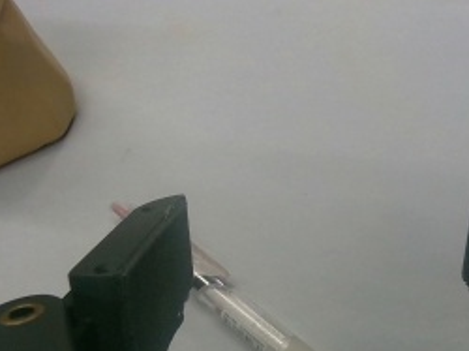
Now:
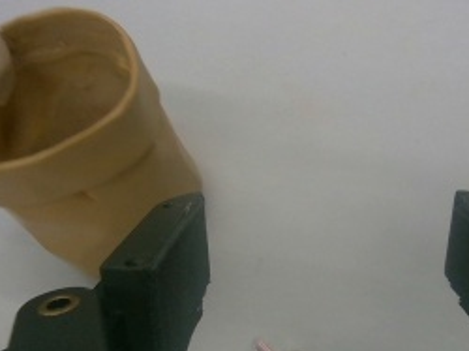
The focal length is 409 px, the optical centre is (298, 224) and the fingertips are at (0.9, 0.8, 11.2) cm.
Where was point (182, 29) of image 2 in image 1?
out of view
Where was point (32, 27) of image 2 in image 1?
out of view
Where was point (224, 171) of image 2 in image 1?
[99, 84]
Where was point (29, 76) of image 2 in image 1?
out of view
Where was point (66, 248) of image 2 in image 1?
out of view
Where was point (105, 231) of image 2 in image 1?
out of view
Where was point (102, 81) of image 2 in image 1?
out of view
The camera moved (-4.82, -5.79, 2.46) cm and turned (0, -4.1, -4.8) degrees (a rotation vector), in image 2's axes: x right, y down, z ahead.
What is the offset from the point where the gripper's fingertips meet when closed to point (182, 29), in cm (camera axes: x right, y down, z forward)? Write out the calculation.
Match in image 1: out of view, so can't triangulate
Depth by eye ≈ 27.0 cm
Right of the camera = (x - centre x) · depth / focal length = (182 - 298) · 27.0 / 409 = -7.7 cm
Down from the camera = (y - centre y) · depth / focal length = (29 - 224) · 27.0 / 409 = -12.9 cm
Offset = (right, down, depth) - fingertips = (-7.7, -12.9, 27.0) - (0.9, 0.8, 11.2) = (-8.6, -13.7, 15.8) cm
Would the fingertips close on that exact spot? no
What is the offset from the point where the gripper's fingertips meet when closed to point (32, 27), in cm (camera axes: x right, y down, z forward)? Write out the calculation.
Match in image 1: out of view, so can't triangulate
Depth by eye ≈ 14.7 cm
Right of the camera ≈ -9.7 cm
Down from the camera ≈ -7.2 cm
Offset = (right, down, depth) - fingertips = (-9.7, -7.2, 14.7) - (0.9, 0.8, 11.2) = (-10.6, -8.0, 3.5) cm
Would the fingertips close on that exact spot? no
